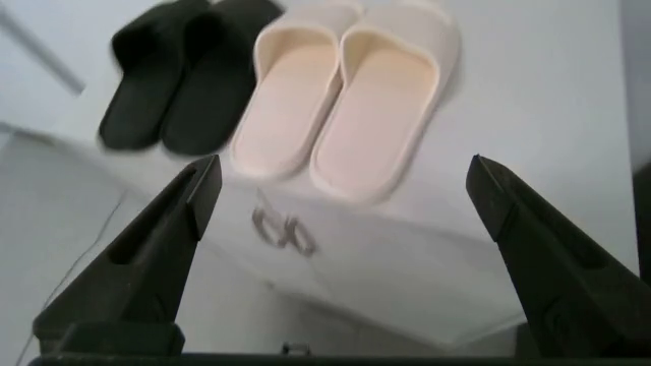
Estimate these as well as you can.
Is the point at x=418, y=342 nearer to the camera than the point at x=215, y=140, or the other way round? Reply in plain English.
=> Of the two, the point at x=215, y=140 and the point at x=418, y=342, the one nearest the camera is the point at x=215, y=140.
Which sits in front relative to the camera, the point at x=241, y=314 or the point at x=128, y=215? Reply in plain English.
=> Comparing the point at x=241, y=314 and the point at x=128, y=215, the smaller distance from the camera belongs to the point at x=241, y=314.
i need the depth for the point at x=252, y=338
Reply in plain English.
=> The camera depth at the point at x=252, y=338 is 1.036 metres.
